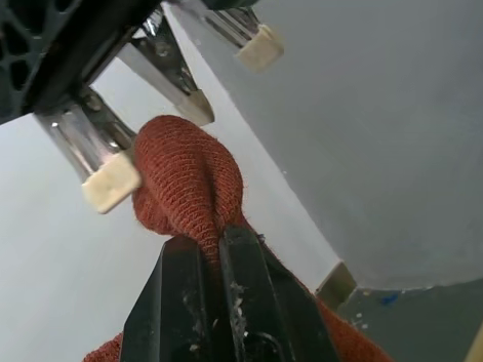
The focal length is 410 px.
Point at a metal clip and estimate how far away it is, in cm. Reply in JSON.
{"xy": [83, 127], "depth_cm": 11.8}
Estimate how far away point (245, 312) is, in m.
0.07
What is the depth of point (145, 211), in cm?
11.3
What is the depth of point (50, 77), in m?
0.10
